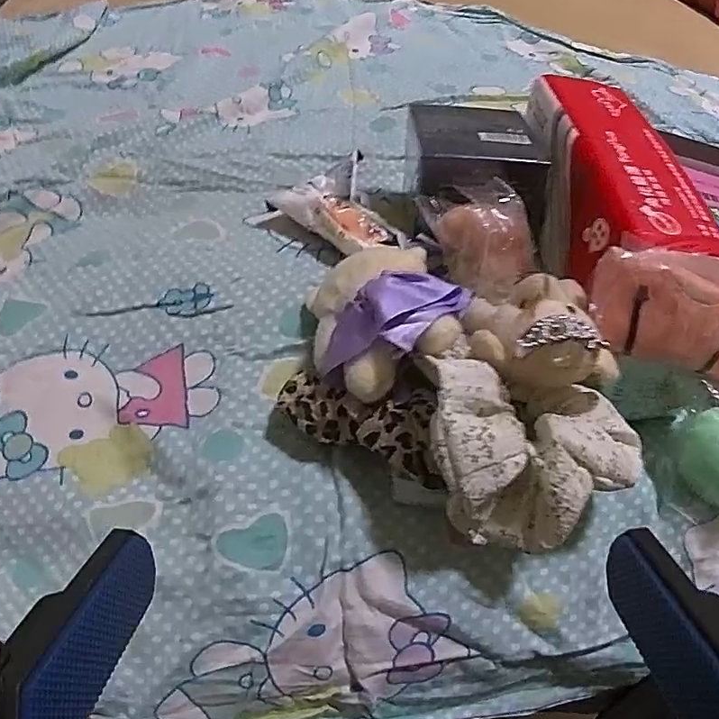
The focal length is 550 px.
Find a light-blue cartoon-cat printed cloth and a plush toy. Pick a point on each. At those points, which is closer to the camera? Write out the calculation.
Light-blue cartoon-cat printed cloth: at (17, 329), depth ≈ 24.8 cm
Plush toy: at (377, 304), depth ≈ 21.4 cm
Comparison: 21.4 < 24.8
Closer to the camera: plush toy
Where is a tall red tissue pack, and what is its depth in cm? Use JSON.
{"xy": [623, 191], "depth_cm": 24.3}
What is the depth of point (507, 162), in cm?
28.2
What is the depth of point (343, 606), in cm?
20.4
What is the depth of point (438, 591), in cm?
21.1
